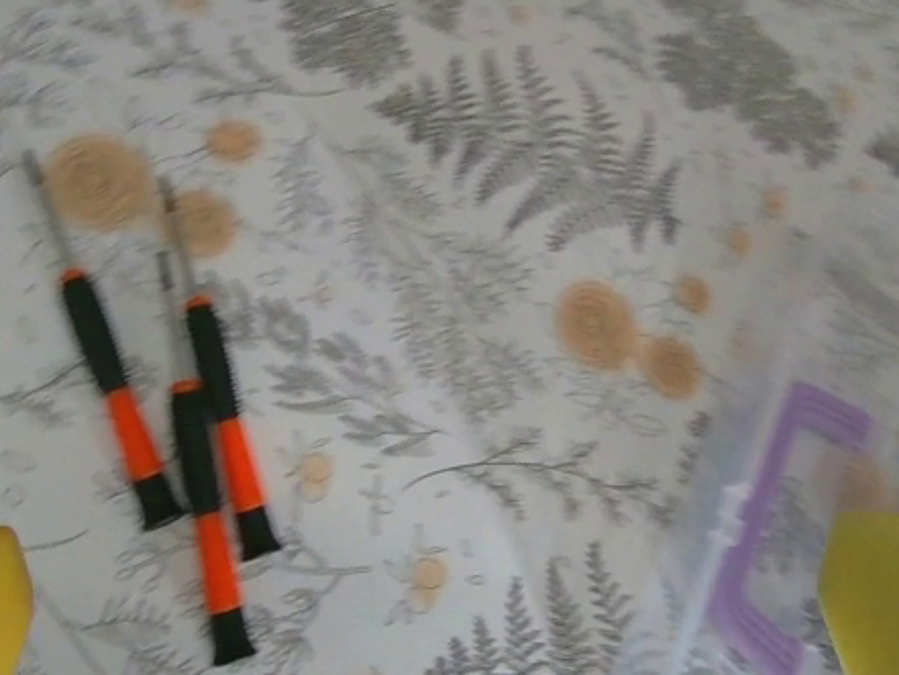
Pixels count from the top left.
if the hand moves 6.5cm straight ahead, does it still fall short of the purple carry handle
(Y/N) Y
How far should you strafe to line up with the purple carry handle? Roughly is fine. Right: 15cm
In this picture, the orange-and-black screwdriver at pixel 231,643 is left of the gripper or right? Left
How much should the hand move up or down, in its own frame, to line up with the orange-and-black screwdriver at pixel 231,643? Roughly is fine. Down: 15cm
